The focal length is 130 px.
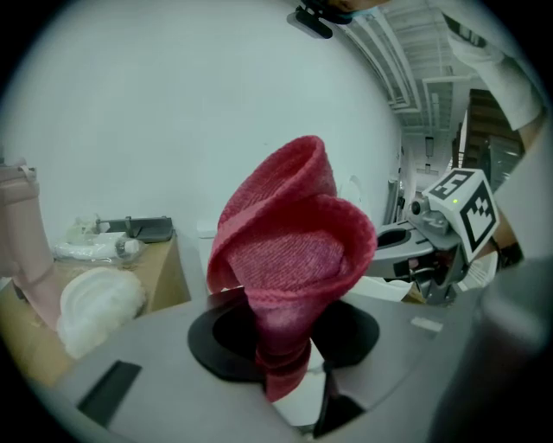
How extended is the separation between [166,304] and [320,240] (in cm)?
40.7

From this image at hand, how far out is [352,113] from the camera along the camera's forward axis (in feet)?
2.917

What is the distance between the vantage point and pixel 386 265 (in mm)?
111

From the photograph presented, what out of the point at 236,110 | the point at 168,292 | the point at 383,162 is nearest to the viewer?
the point at 168,292

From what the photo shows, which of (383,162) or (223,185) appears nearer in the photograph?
(223,185)

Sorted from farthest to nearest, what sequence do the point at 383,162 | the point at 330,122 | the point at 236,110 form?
1. the point at 383,162
2. the point at 330,122
3. the point at 236,110

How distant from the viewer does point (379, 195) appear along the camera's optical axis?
147.9cm

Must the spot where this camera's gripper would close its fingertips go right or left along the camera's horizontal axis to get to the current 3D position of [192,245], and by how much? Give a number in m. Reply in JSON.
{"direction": "left", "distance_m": 0.386}

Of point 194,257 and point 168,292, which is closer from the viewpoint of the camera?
point 168,292

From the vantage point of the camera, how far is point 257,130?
21.73 inches

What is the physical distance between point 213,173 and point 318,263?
0.577 m

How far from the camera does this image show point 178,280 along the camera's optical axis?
39.4 centimetres

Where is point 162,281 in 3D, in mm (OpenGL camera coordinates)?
(-285, -151, -242)

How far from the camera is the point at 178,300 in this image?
337 millimetres

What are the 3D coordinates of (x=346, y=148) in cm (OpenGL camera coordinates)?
(56.0, 58.9, -91.0)

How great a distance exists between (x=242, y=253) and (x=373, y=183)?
5.752ft

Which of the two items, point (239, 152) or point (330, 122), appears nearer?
point (239, 152)

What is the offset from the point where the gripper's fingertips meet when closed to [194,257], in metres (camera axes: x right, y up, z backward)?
(-0.386, -0.115, -0.418)

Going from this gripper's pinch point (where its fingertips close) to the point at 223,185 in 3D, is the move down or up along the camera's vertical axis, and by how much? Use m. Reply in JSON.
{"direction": "up", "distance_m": 0.208}

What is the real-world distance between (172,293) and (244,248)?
1.420ft

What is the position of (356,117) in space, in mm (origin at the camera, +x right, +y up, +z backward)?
(744, 974, -921)

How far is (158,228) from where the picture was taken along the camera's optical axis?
0.409m

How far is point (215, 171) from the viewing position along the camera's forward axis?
20.07 inches

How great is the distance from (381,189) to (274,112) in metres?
1.718

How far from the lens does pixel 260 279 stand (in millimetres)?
67

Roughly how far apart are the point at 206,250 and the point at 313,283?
0.377m

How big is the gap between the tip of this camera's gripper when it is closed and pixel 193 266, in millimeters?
604
